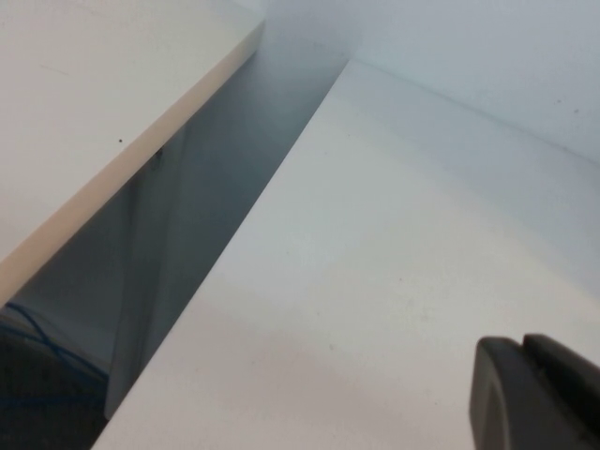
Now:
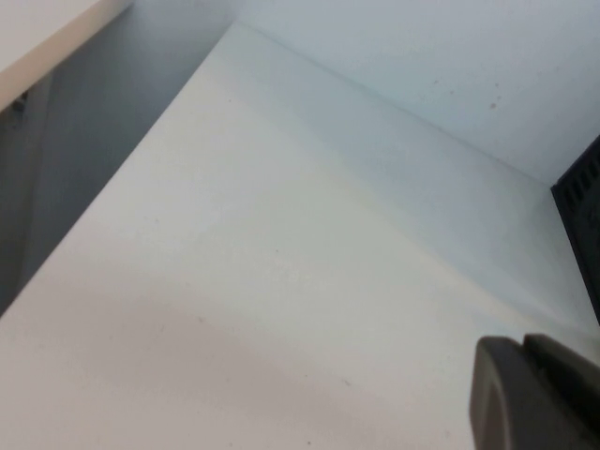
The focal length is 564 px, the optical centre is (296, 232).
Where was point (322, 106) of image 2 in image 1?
[440, 134]
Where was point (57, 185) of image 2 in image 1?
[189, 218]
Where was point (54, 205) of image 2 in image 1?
[187, 237]
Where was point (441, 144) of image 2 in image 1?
[570, 166]
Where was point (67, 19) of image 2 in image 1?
[202, 72]
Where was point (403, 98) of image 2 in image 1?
[526, 120]
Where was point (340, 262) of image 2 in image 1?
[467, 294]
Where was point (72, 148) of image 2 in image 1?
[203, 184]
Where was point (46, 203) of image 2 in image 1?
[179, 235]
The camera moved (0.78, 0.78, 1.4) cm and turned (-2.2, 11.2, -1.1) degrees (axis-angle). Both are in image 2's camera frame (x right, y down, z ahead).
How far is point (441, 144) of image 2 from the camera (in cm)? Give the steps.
In image 1: (570, 166)
Lens distortion: small
Corrected for the turn = (570, 166) rotated by (2.2, -11.2, 1.1) degrees = (446, 153)
Parallax in y = 153 - 144 = 9 px, too small to triangulate
Estimated depth ≈ 58.2 cm
